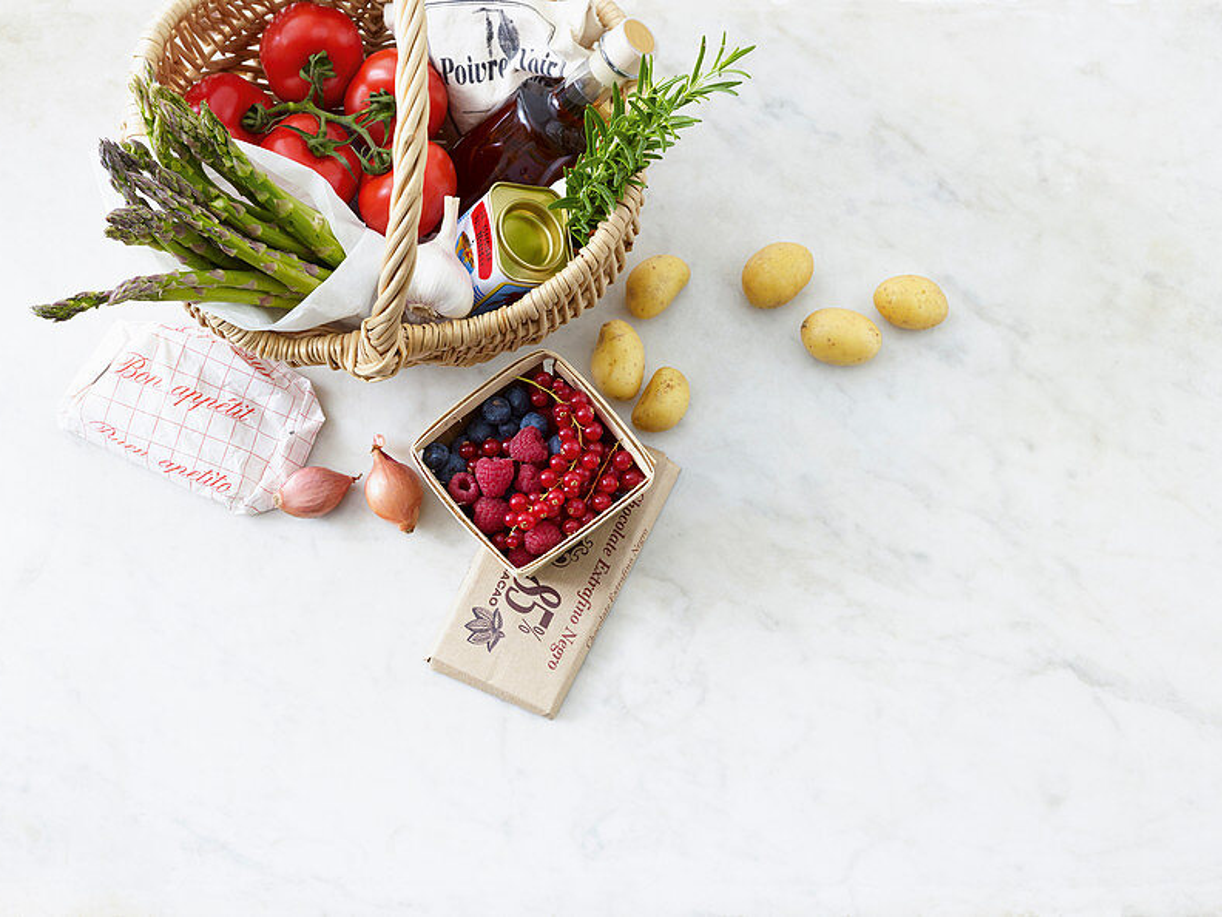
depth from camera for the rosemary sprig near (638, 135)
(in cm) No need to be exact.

The camera is separated from the rosemary sprig near (638, 135) by 71cm.

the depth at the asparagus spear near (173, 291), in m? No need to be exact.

From where the picture was taken, the asparagus spear near (173, 291) is about 0.66m away.

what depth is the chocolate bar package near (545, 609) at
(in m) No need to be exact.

From the viewpoint of this photo, the chocolate bar package near (545, 609) is 0.83m away.

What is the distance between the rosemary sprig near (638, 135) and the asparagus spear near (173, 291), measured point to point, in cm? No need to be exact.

The straight-line distance between the rosemary sprig near (638, 135) and the asparagus spear near (173, 291) is 26cm.

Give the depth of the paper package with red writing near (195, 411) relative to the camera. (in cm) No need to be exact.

From where the picture was taken, the paper package with red writing near (195, 411) is about 83cm away.

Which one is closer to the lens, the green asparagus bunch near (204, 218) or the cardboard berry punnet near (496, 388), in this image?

Out of the green asparagus bunch near (204, 218) and the cardboard berry punnet near (496, 388), closest to the camera is the green asparagus bunch.

